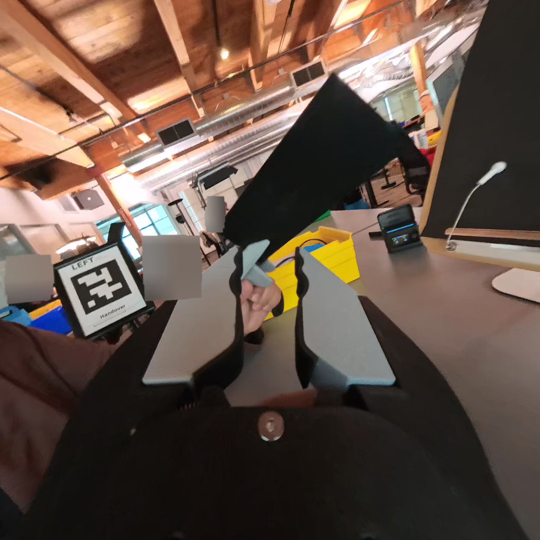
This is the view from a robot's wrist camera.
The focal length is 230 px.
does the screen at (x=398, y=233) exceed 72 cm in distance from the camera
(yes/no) no
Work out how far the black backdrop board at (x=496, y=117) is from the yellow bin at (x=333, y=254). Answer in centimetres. Straight line: 28.0 cm.
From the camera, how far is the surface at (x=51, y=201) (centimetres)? About 471.1 cm from the camera.
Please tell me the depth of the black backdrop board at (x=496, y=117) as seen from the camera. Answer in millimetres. I'd estimate 247 mm.
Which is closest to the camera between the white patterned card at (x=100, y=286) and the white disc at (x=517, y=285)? That's the white disc.
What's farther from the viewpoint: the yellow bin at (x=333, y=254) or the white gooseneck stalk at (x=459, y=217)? I think the yellow bin.
